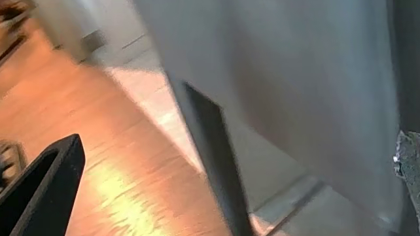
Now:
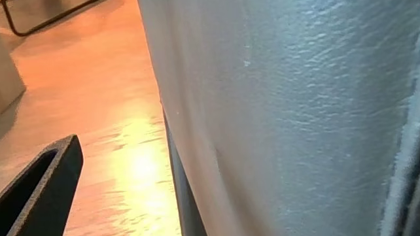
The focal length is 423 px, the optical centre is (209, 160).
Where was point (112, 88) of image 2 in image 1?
[52, 127]
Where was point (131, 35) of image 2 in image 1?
[53, 73]
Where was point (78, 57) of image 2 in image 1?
[11, 110]
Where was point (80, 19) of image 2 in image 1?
[0, 75]
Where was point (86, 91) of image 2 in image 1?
[29, 138]
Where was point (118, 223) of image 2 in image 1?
out of view
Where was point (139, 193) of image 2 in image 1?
[106, 209]
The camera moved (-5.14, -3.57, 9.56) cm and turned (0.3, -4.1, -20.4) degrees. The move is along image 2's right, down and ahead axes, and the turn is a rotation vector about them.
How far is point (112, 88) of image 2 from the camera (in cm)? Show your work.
In image 1: (52, 127)
Lens distortion: small
Corrected for the turn = (52, 127) rotated by (-0.3, 4.1, 20.4) degrees = (105, 84)
Parallax in x = 105 - 112 = -7 px, too small to triangulate
Depth by eye ≈ 150.4 cm
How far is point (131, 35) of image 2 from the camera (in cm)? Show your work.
In image 1: (53, 73)
Lens distortion: small
Corrected for the turn = (53, 73) rotated by (-0.3, 4.1, 20.4) degrees = (125, 34)
Parallax in x = 125 - 131 = -6 px, too small to triangulate
Depth by eye ≈ 181.8 cm
